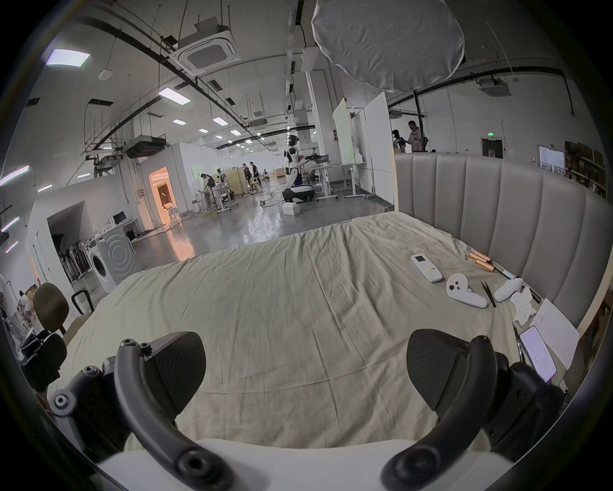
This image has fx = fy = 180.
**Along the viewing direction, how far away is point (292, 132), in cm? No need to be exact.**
604

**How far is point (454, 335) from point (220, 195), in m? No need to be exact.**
6.31

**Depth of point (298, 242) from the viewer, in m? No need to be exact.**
0.87

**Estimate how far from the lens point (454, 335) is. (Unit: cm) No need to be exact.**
28

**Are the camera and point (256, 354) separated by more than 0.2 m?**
yep

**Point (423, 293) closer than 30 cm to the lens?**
nope

